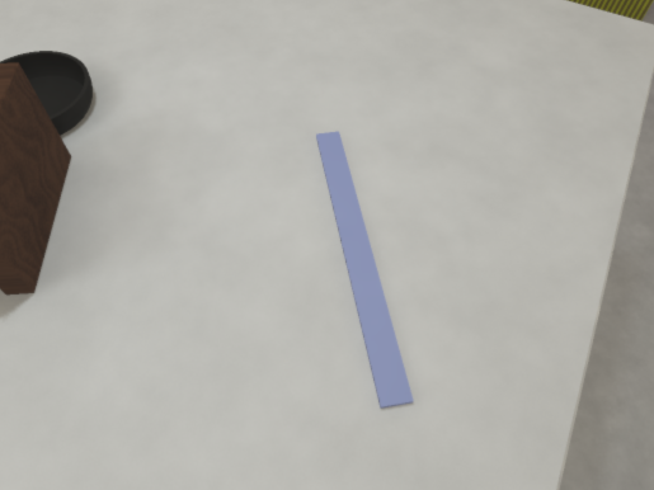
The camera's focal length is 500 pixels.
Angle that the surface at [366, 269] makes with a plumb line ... 90°
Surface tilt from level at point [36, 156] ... 90°
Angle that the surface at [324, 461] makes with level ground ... 0°
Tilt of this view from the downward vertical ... 32°
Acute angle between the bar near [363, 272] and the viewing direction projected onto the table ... 13°
